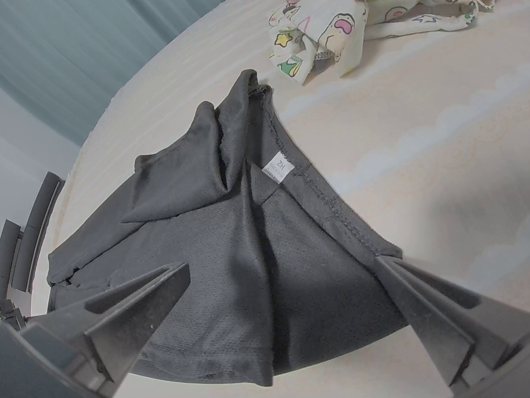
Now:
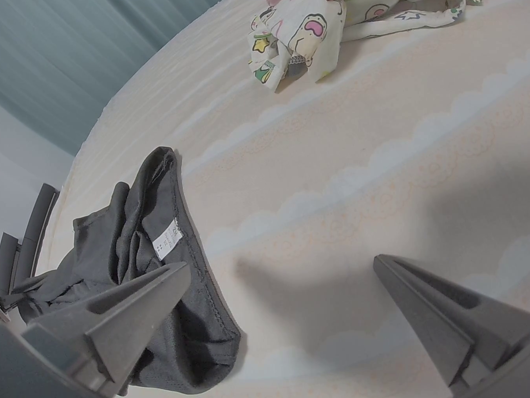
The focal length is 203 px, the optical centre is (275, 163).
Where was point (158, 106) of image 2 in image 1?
[175, 96]
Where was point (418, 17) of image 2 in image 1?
[435, 21]
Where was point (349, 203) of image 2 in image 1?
[378, 182]
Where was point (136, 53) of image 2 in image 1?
[146, 47]
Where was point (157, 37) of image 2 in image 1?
[167, 30]
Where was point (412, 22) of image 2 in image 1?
[429, 25]
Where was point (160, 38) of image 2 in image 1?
[170, 32]
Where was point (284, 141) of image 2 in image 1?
[313, 128]
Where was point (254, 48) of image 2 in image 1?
[276, 42]
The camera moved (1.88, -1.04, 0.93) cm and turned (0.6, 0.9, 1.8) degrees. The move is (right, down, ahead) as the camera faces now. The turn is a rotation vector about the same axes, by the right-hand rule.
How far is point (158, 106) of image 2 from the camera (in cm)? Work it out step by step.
In image 1: (175, 96)
Lens distortion: too large to triangulate
Depth ≈ 34.0 cm
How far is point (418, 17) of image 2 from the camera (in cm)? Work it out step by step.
In image 1: (435, 21)
Lens distortion: too large to triangulate
Depth ≈ 12.5 cm
